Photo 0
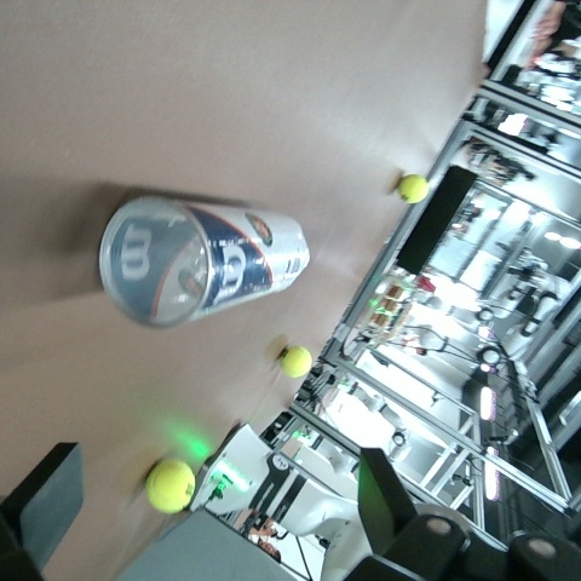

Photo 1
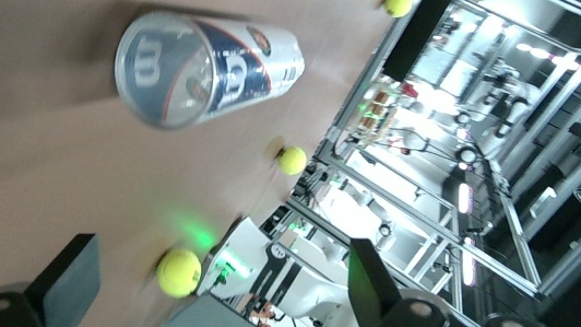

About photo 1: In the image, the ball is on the left.
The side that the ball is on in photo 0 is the left.
